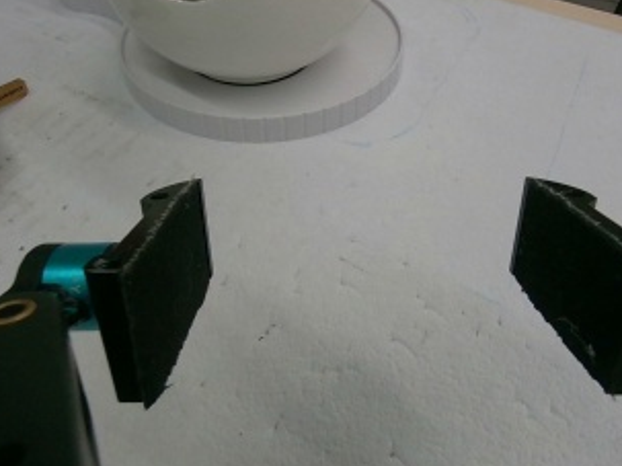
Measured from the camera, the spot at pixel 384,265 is eighteen centimetres away.
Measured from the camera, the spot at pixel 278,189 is twenty-one centimetres away.
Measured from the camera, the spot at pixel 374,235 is nineteen centimetres away.
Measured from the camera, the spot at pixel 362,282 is eighteen centimetres away.
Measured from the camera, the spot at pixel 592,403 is fifteen centimetres away.
